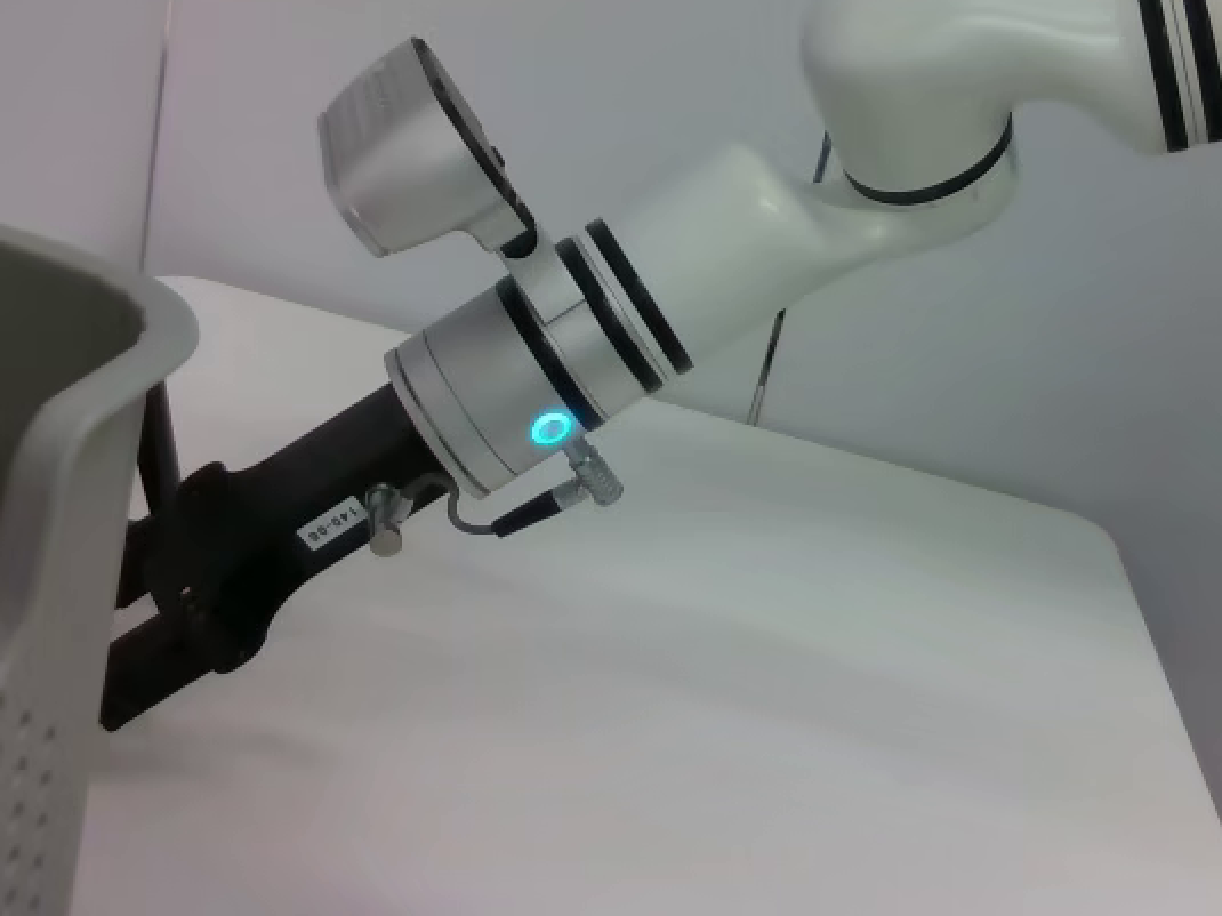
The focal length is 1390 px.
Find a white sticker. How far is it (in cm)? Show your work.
Pixel: (348, 515)
Edges: (304, 541), (361, 506)
Apparent size = √((361 - 304)² + (541 - 506)²) = 67 px
True size ≈ 1.9 cm
Distance = focal length × true size / apparent size = 1390 × 1.9 / 67 = 39.4 cm
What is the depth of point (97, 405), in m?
0.228
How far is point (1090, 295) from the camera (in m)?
0.790
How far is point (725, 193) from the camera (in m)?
0.420
